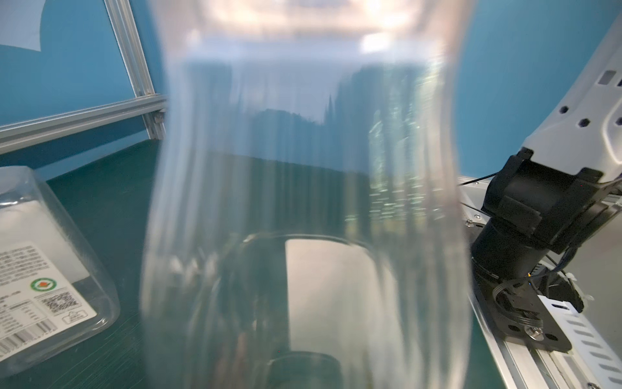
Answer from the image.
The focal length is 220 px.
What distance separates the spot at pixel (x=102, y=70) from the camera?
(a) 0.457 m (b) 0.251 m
a
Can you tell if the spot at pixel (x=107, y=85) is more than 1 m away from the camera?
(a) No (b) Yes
a
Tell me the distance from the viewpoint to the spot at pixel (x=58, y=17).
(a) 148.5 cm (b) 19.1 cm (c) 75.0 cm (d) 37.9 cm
d
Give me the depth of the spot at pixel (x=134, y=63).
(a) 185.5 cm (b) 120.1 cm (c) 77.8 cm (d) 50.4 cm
d
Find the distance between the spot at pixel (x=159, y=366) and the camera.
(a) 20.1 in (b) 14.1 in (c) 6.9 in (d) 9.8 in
c
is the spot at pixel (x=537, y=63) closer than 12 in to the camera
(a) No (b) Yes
a
